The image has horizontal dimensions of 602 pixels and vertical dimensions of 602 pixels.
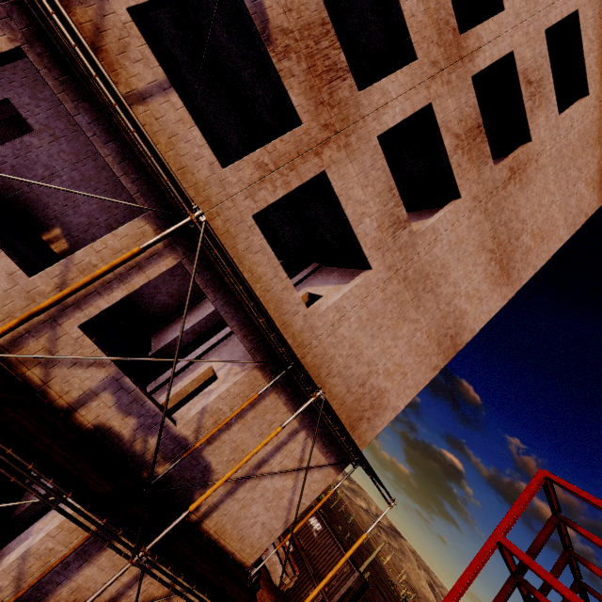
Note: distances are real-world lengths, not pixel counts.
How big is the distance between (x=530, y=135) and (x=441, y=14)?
5.21 m

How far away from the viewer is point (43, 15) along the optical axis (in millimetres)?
4621

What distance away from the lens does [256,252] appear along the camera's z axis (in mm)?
6844

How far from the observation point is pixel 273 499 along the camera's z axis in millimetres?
8008

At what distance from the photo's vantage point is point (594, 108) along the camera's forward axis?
1188 centimetres

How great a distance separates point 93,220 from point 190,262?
859 centimetres

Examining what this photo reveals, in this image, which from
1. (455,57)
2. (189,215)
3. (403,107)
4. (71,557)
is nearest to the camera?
(189,215)

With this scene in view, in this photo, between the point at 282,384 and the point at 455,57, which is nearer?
the point at 282,384

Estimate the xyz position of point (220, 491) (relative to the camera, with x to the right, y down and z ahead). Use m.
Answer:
(-1.96, 4.63, 7.32)

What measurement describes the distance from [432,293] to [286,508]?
7561mm

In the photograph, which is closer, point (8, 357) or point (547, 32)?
point (8, 357)

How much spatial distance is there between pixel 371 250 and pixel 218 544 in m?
8.46

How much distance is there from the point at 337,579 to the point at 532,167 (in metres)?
25.8

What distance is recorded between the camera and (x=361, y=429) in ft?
29.6

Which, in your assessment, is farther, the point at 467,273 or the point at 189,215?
the point at 467,273

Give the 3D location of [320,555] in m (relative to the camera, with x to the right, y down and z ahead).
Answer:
(1.38, 18.27, 21.61)

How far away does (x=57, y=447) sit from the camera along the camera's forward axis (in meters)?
4.89

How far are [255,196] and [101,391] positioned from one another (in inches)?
200

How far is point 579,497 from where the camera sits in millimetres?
13938

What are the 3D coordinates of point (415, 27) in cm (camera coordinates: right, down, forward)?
(296, -708, 780)

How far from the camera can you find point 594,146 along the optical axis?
483 inches

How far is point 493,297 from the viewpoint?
35.6 feet

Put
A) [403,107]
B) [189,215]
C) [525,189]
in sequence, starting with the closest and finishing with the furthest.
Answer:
[189,215]
[403,107]
[525,189]
